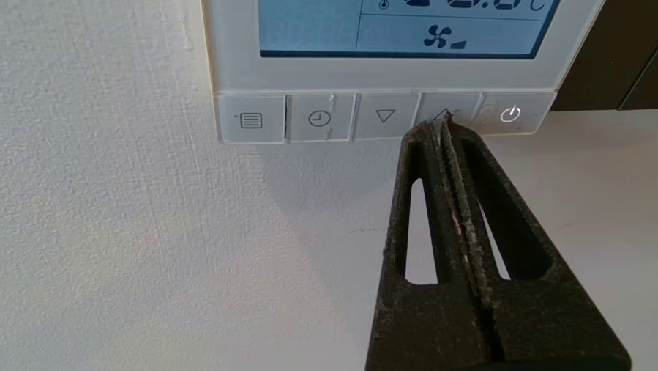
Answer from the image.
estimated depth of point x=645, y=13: 10.7 cm
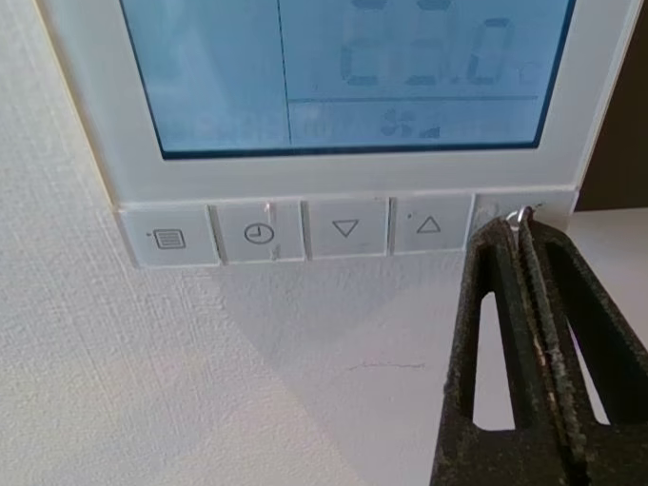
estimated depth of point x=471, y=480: 7.3 cm
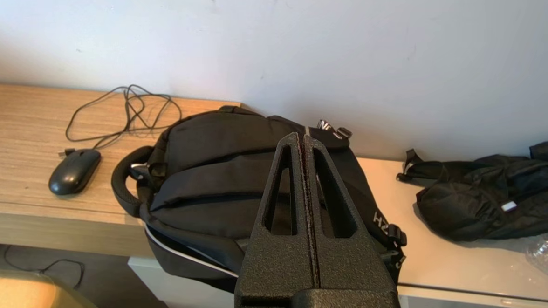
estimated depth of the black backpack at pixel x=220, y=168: 47.9 cm
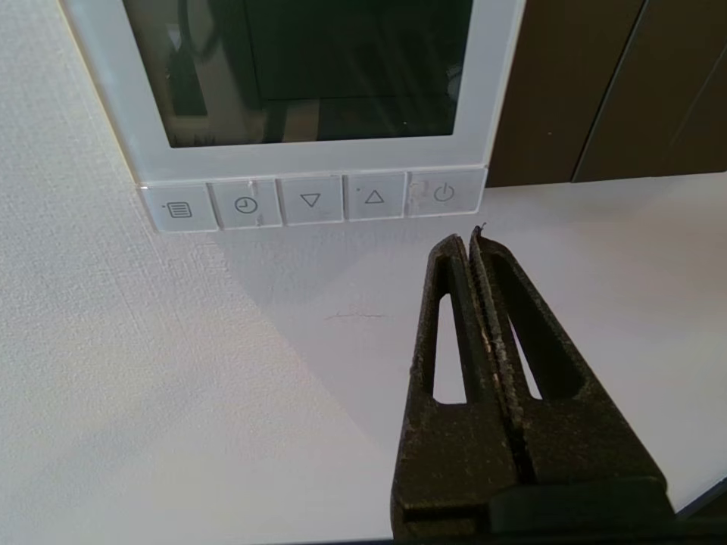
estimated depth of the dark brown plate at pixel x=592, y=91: 11.6 cm
